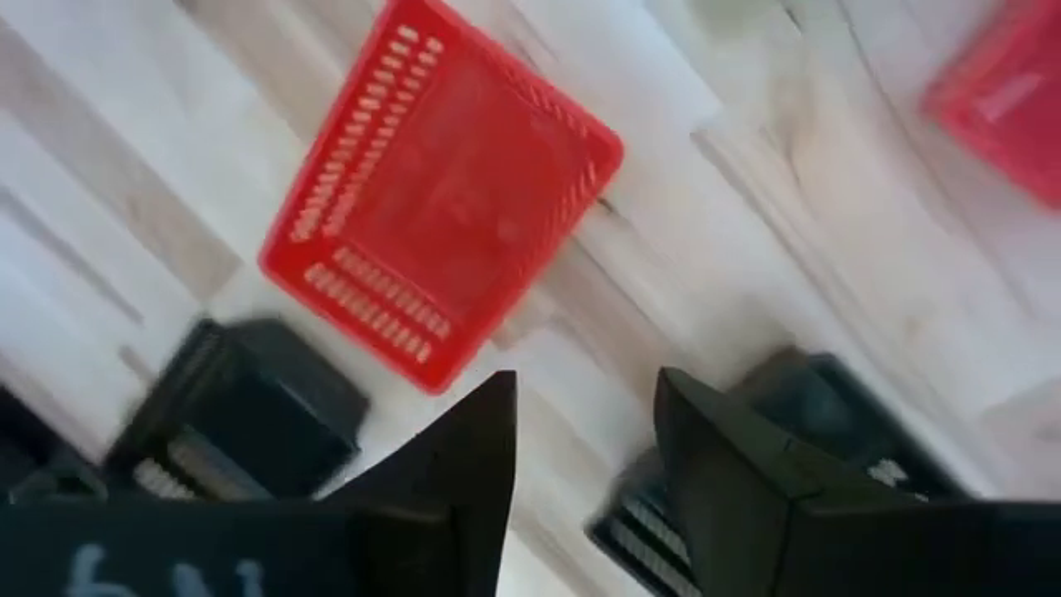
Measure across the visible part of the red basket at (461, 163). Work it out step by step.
Physical size ~ 15.3 cm
Edge pixels: (328, 320), (520, 63)
Apparent size = sqrt((520 - 328)**2 + (320 - 63)**2) = 321 px
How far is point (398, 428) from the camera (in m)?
0.35
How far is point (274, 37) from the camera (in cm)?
28.4
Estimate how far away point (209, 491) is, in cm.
37.1
